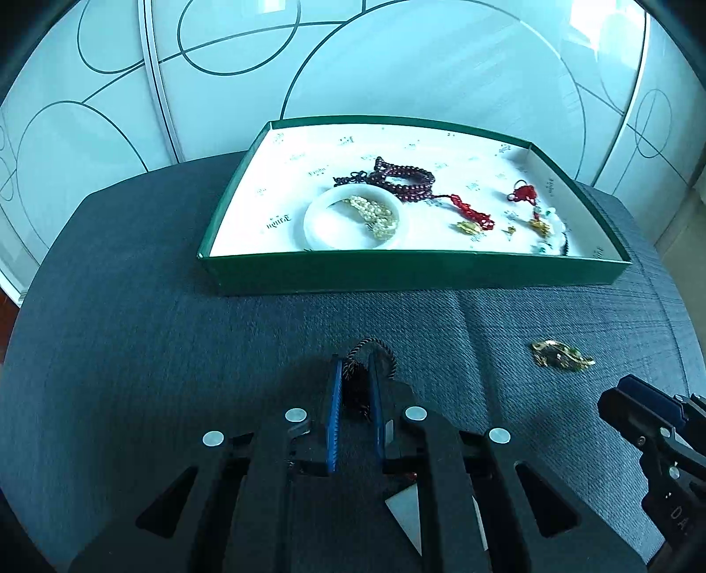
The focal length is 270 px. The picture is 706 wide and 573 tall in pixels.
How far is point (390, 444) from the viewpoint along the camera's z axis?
0.067m

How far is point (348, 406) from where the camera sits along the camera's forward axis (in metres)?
0.118

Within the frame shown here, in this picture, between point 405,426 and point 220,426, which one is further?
point 220,426

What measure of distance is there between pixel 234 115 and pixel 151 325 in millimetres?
280

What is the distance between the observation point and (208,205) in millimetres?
206

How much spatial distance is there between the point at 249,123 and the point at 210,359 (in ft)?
0.984

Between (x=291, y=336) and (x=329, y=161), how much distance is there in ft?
0.610

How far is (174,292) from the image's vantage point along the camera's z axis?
151mm

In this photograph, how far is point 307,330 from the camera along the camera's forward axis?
0.460 feet

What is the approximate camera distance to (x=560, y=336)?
0.463 ft

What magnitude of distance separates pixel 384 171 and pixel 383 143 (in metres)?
0.086

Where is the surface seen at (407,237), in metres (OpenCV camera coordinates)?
(0.036, -0.040, 0.182)

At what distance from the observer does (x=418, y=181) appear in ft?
0.719

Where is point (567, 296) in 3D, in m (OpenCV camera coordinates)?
(0.163, 0.001, 0.160)

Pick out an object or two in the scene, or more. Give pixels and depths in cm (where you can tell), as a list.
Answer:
- green box (414,277): 14.6 cm
- white bangle (353,217)
- dark red bead bracelet (404,178)
- dark braided cord (351,364)

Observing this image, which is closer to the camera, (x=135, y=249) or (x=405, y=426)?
(x=405, y=426)

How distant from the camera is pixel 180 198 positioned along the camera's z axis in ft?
0.708

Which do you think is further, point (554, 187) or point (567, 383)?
point (554, 187)
